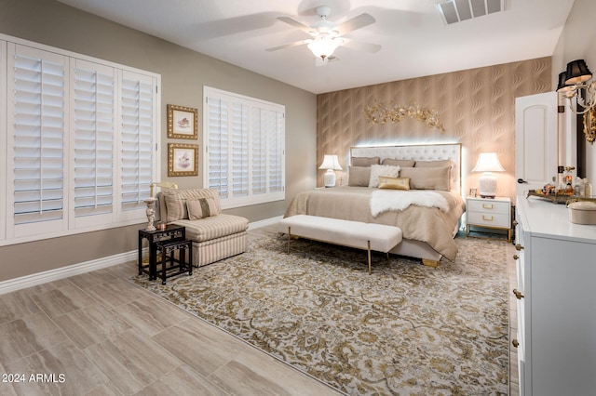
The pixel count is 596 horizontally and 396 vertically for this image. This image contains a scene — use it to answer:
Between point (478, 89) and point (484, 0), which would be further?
point (478, 89)

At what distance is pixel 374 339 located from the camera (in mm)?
1923

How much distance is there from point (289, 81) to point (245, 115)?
1.31 m

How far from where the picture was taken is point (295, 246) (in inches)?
161

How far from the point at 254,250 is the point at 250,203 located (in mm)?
1369

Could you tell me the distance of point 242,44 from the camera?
3885 mm

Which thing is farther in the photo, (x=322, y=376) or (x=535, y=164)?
(x=535, y=164)

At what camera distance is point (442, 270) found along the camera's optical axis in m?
3.15

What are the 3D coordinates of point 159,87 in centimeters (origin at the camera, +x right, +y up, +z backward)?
(-173, 138, -372)

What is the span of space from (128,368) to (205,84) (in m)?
3.70

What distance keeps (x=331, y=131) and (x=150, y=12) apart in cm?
418

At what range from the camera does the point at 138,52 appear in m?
3.51

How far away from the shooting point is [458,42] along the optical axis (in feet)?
12.5

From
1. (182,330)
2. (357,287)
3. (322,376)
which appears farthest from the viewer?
(357,287)

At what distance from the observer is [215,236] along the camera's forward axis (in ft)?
11.0

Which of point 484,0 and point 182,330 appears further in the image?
point 484,0

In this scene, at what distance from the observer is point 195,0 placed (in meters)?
2.84

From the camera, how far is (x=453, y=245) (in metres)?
3.22

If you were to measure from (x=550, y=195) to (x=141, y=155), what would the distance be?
3969 millimetres

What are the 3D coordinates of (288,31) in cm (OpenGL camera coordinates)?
(-11, 196, -350)

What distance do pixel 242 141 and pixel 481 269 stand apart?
3.75 meters

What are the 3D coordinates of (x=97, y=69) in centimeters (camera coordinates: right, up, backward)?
(-212, 136, -314)

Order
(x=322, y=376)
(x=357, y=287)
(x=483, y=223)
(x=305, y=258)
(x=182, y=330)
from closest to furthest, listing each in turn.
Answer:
(x=322, y=376) < (x=182, y=330) < (x=357, y=287) < (x=305, y=258) < (x=483, y=223)
